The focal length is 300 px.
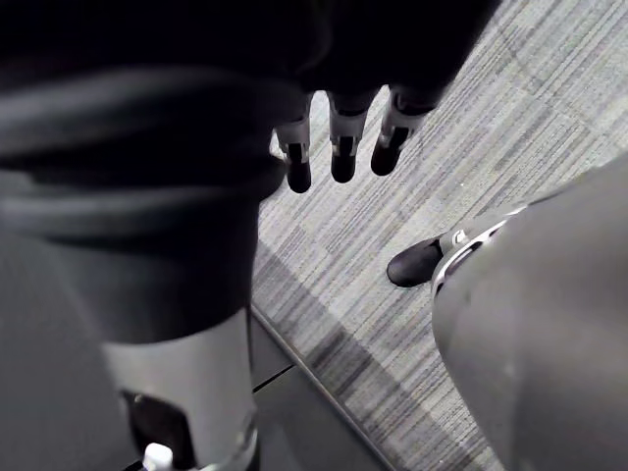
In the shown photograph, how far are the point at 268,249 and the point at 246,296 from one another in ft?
1.993

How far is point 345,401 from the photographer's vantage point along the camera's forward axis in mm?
581

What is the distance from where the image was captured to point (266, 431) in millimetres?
271

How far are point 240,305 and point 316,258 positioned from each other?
22.29 inches

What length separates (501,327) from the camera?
101 mm

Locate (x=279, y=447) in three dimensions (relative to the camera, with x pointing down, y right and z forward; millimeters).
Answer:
(180, -24, 265)

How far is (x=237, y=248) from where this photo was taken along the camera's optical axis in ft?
0.212

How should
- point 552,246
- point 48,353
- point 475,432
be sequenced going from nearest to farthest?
1. point 552,246
2. point 48,353
3. point 475,432

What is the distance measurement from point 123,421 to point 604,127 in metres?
0.763

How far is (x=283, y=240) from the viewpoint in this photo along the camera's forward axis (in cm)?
66.7

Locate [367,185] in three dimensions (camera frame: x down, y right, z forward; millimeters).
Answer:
(-128, 129, 618)

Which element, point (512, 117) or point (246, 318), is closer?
point (246, 318)

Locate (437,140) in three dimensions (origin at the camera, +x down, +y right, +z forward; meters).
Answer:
(-0.209, 0.258, 0.581)

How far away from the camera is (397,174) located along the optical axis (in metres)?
0.600

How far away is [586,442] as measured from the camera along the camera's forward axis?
2.75 inches

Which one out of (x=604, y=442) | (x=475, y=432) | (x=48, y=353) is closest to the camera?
(x=604, y=442)

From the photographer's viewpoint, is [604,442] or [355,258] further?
[355,258]

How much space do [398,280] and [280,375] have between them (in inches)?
12.39

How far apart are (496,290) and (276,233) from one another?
0.585m

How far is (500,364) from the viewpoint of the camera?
9.9 cm

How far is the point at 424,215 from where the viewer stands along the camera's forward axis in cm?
57.6

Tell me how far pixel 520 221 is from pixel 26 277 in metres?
0.314

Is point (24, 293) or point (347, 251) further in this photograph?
point (347, 251)
